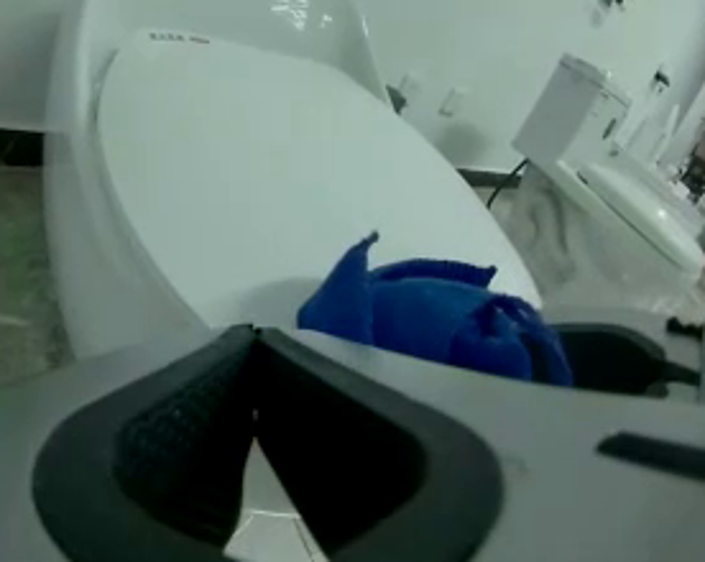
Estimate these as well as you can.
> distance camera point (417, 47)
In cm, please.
95.5 cm
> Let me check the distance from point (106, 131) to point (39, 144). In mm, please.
623 mm
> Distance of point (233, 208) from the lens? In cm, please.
22.4 cm
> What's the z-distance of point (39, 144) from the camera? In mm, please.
580 mm
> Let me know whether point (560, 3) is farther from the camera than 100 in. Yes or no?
No
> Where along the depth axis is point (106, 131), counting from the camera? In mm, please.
201 mm
